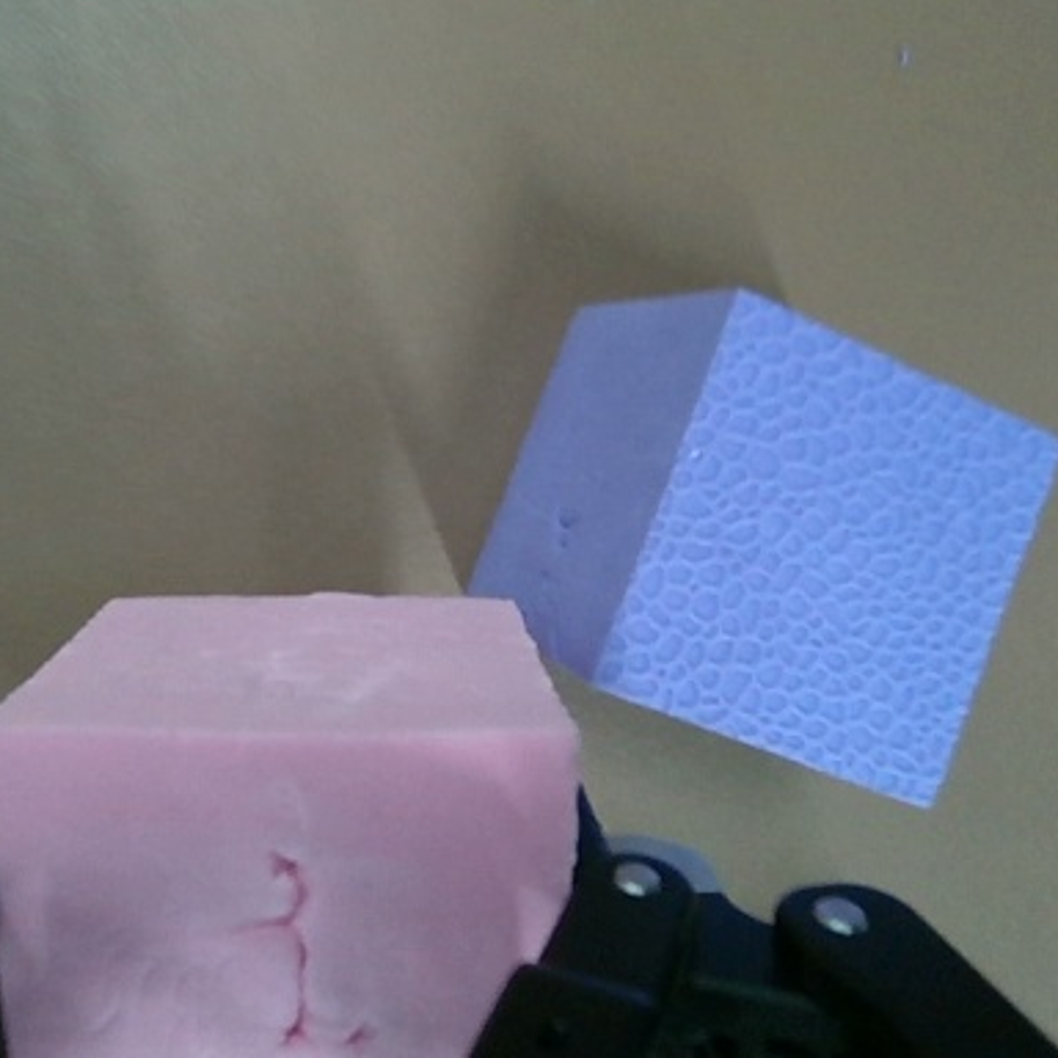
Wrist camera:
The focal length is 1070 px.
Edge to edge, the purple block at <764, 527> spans 81 millimeters.
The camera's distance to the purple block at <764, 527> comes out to 150 millimeters.
